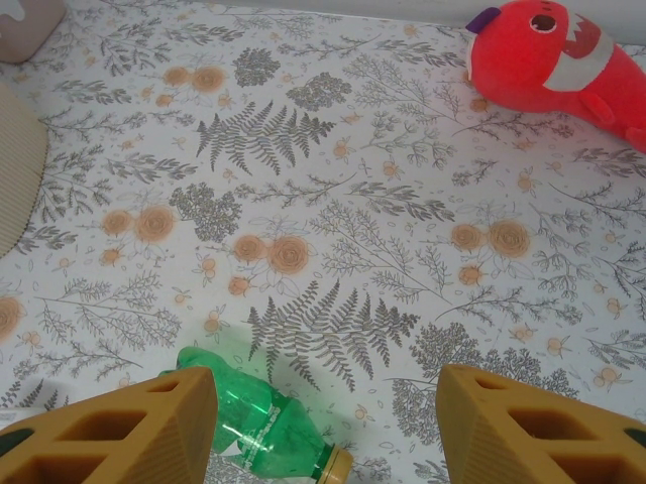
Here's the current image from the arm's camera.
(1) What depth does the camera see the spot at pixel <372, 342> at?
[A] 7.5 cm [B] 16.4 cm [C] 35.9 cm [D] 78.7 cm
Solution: C
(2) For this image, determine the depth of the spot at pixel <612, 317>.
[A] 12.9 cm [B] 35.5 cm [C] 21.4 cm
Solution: B
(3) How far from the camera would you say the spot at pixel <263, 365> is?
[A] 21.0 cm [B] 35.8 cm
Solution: B
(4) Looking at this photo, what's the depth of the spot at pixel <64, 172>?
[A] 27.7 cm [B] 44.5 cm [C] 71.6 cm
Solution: B
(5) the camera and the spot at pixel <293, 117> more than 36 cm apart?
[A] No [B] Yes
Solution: B
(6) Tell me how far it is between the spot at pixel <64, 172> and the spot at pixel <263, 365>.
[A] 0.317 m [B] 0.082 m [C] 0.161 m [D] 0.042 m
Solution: A
